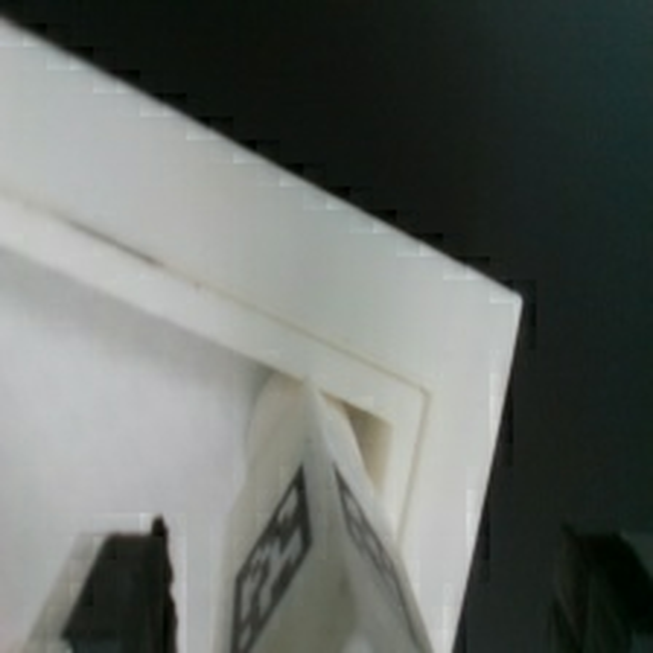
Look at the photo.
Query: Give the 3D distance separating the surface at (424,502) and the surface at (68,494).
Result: 10.5 cm.
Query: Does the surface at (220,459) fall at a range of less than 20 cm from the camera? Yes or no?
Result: Yes.
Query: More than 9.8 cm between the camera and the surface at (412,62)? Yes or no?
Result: Yes.
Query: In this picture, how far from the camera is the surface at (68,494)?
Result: 13.8 cm.
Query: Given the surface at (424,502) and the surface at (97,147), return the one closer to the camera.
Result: The surface at (97,147).
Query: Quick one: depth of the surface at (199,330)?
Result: 11.3 cm.
